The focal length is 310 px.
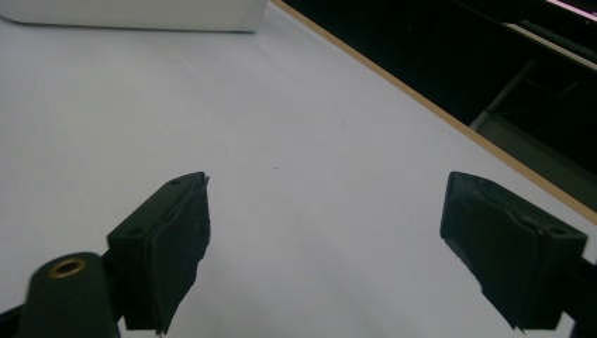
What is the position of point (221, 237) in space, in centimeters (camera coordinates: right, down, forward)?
(-4.3, 3.9, 17.3)

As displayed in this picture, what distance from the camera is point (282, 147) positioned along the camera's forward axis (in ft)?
0.825

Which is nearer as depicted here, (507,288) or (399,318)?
(507,288)

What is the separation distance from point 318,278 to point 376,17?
1.535 m

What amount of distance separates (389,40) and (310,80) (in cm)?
131.1

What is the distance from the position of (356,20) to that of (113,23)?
1.403 metres

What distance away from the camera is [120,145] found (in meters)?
0.195

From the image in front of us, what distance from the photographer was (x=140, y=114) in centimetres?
22.2

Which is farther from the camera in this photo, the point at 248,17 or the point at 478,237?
the point at 248,17

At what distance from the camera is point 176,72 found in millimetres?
278

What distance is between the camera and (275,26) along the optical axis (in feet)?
1.501

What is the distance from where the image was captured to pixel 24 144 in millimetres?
172

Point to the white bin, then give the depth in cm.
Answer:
(141, 14), 29.8 cm

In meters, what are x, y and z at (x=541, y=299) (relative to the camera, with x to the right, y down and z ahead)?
(0.053, 0.028, 0.066)

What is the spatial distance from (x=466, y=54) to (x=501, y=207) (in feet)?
5.528

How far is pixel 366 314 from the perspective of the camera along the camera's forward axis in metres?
0.169

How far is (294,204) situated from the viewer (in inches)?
8.25

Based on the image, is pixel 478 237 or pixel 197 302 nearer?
pixel 478 237
